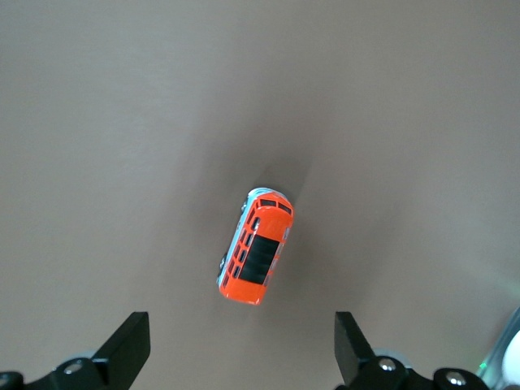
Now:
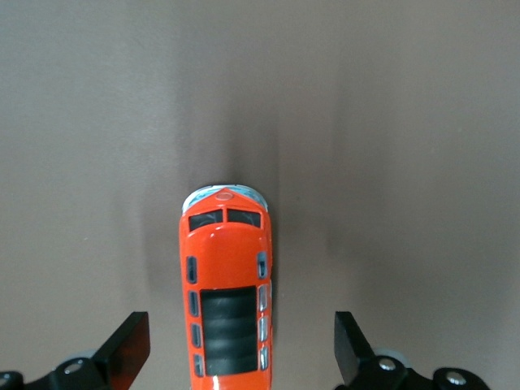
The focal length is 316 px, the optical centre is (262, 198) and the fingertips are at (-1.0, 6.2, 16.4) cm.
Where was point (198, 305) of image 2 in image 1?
[251, 241]
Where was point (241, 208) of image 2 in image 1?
[284, 204]
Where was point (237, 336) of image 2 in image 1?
[261, 263]
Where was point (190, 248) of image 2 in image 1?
[259, 213]
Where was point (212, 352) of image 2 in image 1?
[246, 267]
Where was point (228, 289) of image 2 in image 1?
[267, 238]
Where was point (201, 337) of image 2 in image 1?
[245, 257]
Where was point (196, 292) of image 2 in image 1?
[252, 234]
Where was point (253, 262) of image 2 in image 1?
[283, 230]
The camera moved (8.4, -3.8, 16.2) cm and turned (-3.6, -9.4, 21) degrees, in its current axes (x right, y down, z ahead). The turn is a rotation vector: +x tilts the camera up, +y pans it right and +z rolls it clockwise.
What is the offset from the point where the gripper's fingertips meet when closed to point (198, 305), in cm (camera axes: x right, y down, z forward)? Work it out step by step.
In image 1: (251, 241)
Lens distortion: small
Corrected for the turn = (251, 241) rotated by (3.6, 9.4, -21) degrees = (315, 213)
Parallax in x = 315 - 198 = 117 px
Pixels from centre = 315 - 262 = 53 px
Depth = (focal length * move right - pixels from centre * move ahead) / parallax = (316 * 8.4 - 53 * 16.2) / 117 = (2654.4 - 858.6) / 117 = 1795.8 / 117 = 15.3 cm
Right of the camera = (x - centre x) * depth / focal length = (198 - 262) * 15.3 / 316 = -3.1 cm
Down from the camera = (y - centre y) * depth / focal length = (305 - 198) * 15.3 / 316 = 5.2 cm
From the fingertips = (right, down, depth) - fingertips = (-3.1, 5.2, 15.3) - (-1.0, 6.2, 16.4) = (-2.1, -1.0, -1.1) cm
If I closed now, would that point be between the fingertips? maybe
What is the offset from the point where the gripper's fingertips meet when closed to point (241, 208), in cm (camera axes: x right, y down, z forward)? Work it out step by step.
In image 1: (284, 204)
Lens distortion: small
Corrected for the turn = (284, 204) rotated by (3.6, 9.4, -21) degrees = (333, 166)
Parallax in x = 333 - 241 = 92 px
Pixels from centre = 333 - 262 = 71 px
Depth = (focal length * move right - pixels from centre * move ahead) / parallax = (316 * 8.4 - 71 * 16.2) / 92 = (2654.4 - 1150.2) / 92 = 1504.2 / 92 = 16.4 cm
Right of the camera = (x - centre x) * depth / focal length = (241 - 262) * 16.4 / 316 = -1.1 cm
Down from the camera = (y - centre y) * depth / focal length = (208 - 198) * 16.4 / 316 = 0.5 cm
From the fingertips = (right, down, depth) - fingertips = (-1.1, 0.5, 16.4) - (-1.0, 6.2, 16.4) = (-0.1, -5.7, 0.0) cm
If I closed now, would that point be between the fingertips? no
